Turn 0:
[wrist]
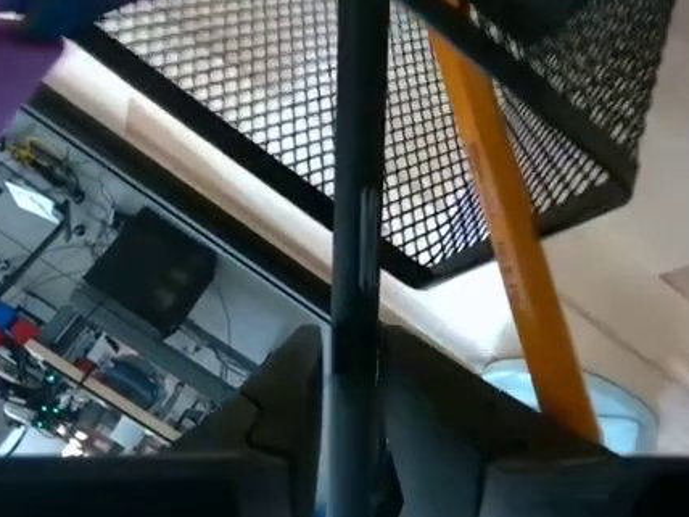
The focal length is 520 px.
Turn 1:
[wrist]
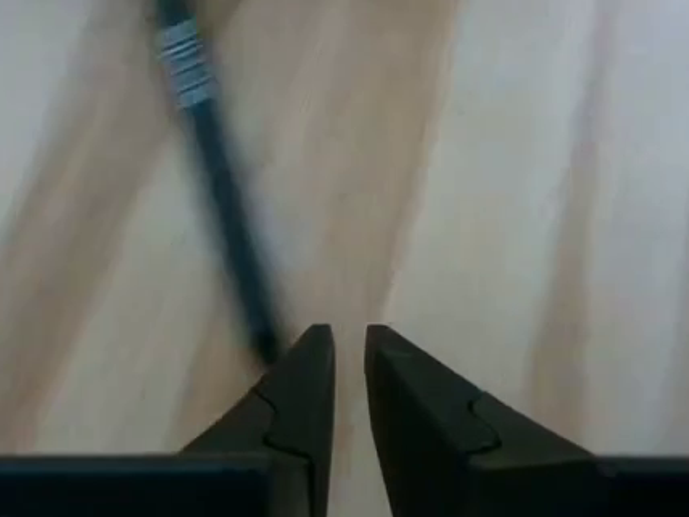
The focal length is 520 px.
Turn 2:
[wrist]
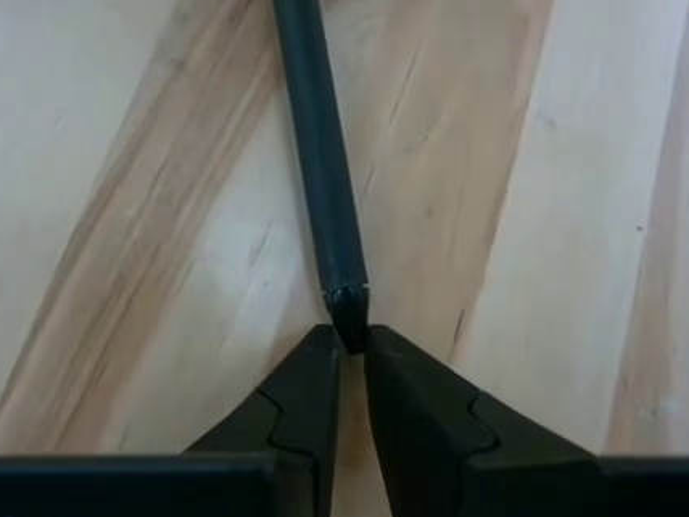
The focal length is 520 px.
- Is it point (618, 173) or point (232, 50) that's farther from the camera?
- point (618, 173)
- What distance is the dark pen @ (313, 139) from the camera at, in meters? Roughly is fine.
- 0.1 meters
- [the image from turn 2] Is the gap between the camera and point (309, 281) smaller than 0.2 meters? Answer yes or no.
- yes
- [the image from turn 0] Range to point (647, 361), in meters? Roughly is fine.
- 0.3 meters
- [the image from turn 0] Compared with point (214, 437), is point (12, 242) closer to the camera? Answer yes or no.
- no
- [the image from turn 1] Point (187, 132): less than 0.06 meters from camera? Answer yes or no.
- no
